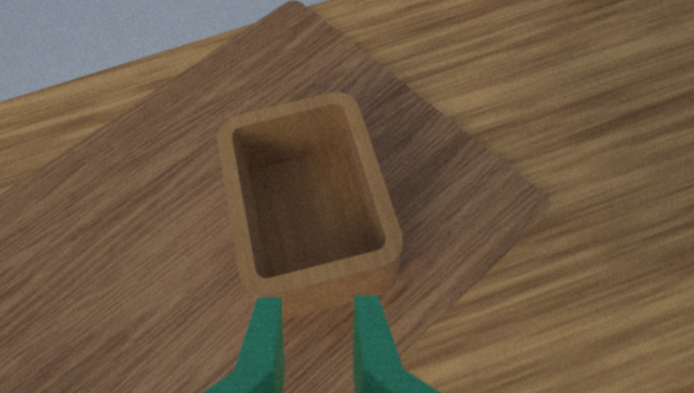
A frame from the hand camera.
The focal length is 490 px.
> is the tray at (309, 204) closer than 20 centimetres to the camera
no
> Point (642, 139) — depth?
~27.2 centimetres
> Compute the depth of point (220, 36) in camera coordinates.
~32.1 centimetres
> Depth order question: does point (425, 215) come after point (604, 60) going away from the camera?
no
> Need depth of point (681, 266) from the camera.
~24.1 centimetres
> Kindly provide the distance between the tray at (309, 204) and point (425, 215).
~6.0 centimetres
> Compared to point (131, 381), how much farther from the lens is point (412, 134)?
~5.3 centimetres
